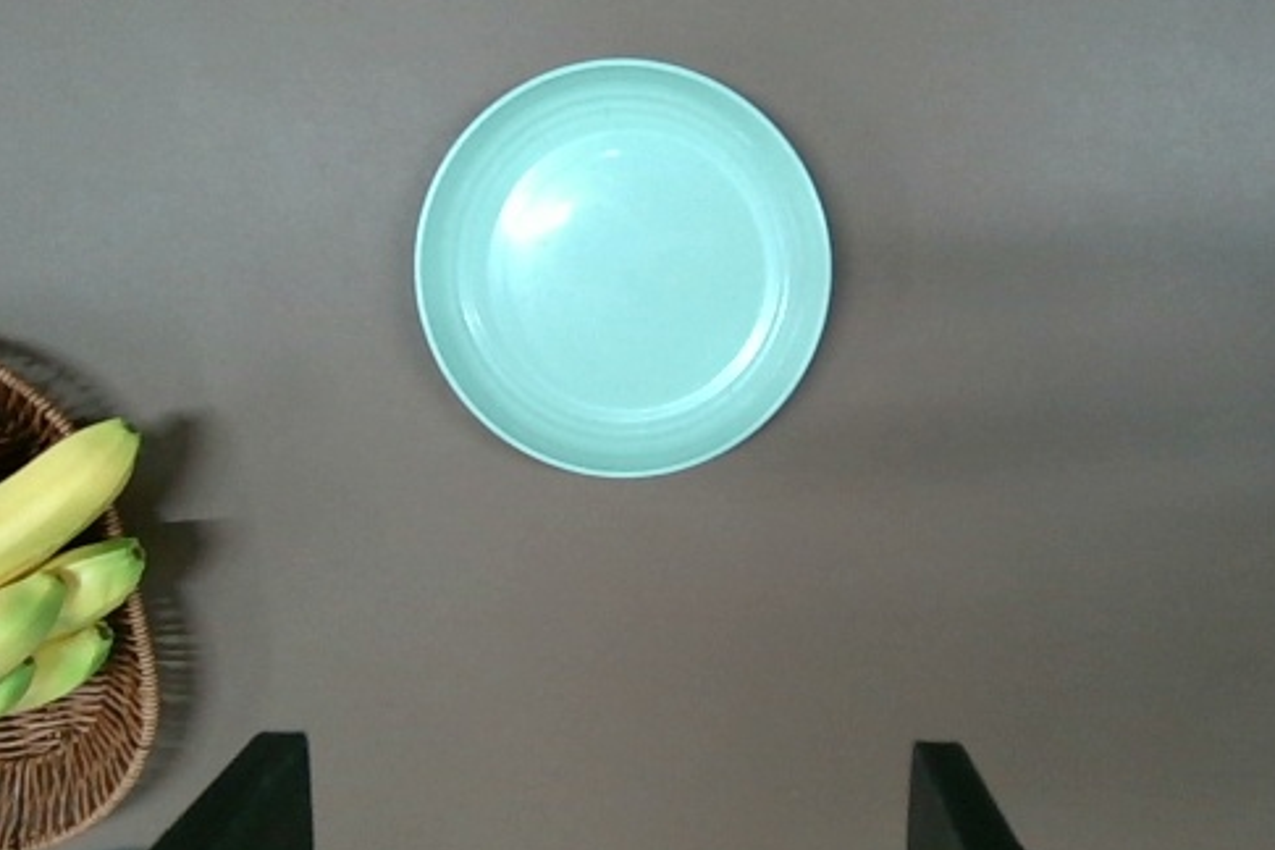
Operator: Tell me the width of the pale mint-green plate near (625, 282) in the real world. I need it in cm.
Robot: 19.9
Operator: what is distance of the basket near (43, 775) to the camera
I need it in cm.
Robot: 54.5
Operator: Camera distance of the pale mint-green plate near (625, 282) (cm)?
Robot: 50.6
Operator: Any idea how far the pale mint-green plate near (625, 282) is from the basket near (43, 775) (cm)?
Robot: 41.3
